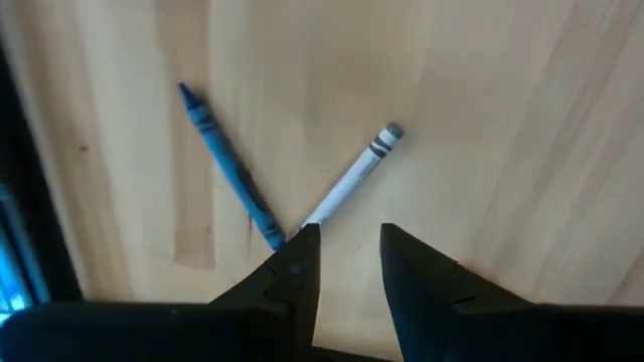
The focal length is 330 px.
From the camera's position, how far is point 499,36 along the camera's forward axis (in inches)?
4.76

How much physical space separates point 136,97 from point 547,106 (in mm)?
178

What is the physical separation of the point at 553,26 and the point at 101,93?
191 mm

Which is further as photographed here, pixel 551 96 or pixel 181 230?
pixel 181 230

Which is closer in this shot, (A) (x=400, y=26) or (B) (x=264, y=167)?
(A) (x=400, y=26)

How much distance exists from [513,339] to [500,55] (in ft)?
0.377

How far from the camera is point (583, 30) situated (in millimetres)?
117

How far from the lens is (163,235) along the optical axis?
0.185 metres

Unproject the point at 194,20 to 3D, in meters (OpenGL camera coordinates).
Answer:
(-0.052, 0.066, -0.131)

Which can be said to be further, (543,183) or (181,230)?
(181,230)

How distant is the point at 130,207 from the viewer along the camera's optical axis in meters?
0.178

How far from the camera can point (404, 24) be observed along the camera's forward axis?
0.123 metres

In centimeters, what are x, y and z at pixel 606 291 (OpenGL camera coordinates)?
(14.6, -5.6, -16.7)

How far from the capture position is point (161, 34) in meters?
0.135

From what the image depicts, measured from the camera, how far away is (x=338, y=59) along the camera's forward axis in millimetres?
131

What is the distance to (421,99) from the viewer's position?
13.5 centimetres

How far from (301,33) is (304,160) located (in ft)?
0.179

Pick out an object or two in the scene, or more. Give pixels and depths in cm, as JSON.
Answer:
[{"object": "blue crayon", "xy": [228, 166], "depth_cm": 15.4}, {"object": "white crayon", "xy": [352, 178], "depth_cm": 15.1}]
